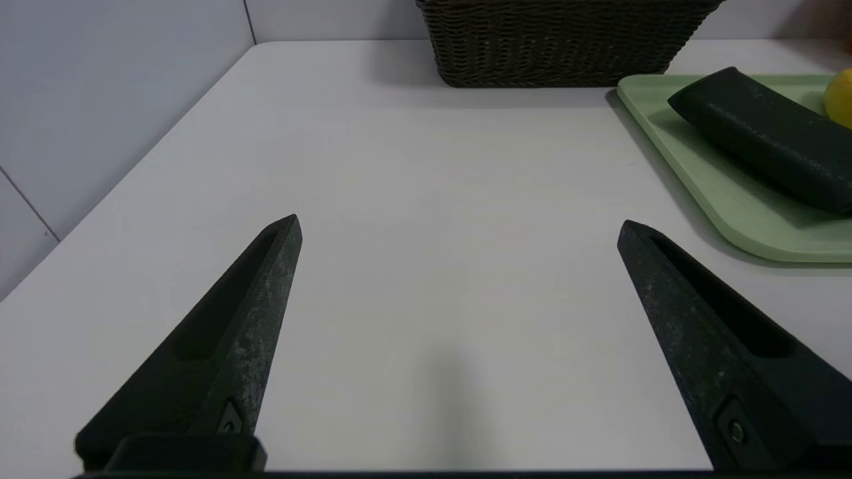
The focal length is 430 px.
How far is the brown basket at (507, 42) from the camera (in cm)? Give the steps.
Real size ~ 24.3 cm
Edges: (432, 43), (684, 43)
Size in the image = 684 - 432 = 252 px
Depth = focal length * real size / size in the image = 430 * 24.3 / 252 = 41.5 cm
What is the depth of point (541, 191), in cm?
30.8
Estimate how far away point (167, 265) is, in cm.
25.8
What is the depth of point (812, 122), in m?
0.299
